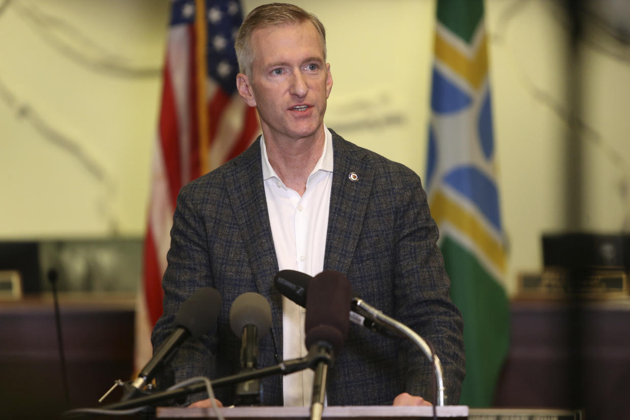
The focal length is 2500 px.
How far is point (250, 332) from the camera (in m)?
3.956
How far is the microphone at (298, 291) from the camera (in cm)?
397.0
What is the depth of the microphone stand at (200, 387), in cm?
386.9
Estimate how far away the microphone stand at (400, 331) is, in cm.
395.3
